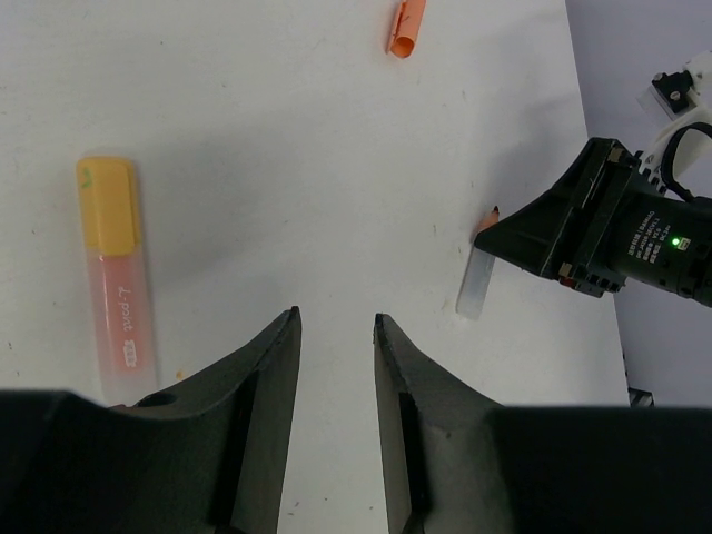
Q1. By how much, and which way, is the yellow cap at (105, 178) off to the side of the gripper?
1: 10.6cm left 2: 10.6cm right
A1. 1

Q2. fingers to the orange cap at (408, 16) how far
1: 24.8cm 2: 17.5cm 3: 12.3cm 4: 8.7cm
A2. 1

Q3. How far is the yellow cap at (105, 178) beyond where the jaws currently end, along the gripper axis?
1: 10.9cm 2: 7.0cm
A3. 2

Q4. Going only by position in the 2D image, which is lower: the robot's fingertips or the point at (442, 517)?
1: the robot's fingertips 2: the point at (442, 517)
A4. 2

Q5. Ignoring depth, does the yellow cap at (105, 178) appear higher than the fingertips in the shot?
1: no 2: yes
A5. 2

